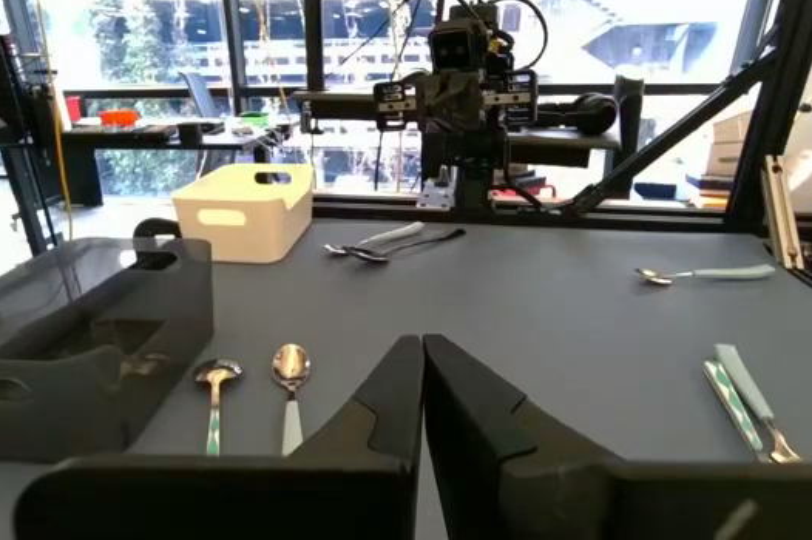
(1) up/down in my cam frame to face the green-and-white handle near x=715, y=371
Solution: down
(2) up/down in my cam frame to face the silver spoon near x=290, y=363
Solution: down
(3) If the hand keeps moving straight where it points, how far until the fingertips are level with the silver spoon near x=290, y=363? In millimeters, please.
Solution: 240 millimeters
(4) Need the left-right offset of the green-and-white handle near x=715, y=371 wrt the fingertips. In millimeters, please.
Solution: 253 millimeters right
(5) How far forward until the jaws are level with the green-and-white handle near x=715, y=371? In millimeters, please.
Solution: 234 millimeters
